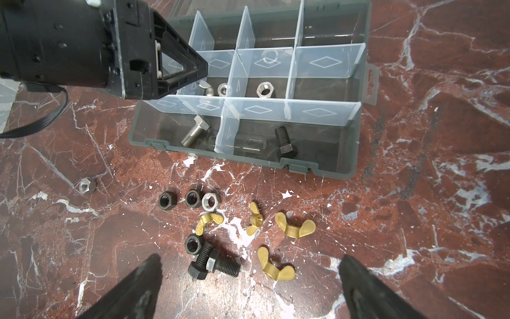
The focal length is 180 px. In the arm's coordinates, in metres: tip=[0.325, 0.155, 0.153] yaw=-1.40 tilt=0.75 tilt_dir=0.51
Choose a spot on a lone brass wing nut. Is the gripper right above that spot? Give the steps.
Lone brass wing nut: pixel (294, 230)
Going straight down, the gripper lands at: (279, 229)
Offset right in the picture ≈ 0.019 m
Offset up in the picture ≈ 0.002 m
Picture right, in the arm's axes = (cos(yaw), sin(yaw)) = (cos(-1.40), sin(-1.40)) = (0.170, -0.985)
Picture up, in the arm's axes = (-sin(yaw), cos(yaw)) = (0.985, 0.170)
Move = offset right * picture right + offset up * picture up = 0.019 * (0.170, -0.985) + 0.002 * (0.985, 0.170) = (0.005, -0.018) m
New position = tip + move = (0.325, 0.155) + (0.005, -0.018) = (0.330, 0.137) m
Distance to move = sqrt(0.005^2 + (-0.018)^2) = 0.019 m
Lined up (within 0.02 m)? 0.019 < 0.02, so yes
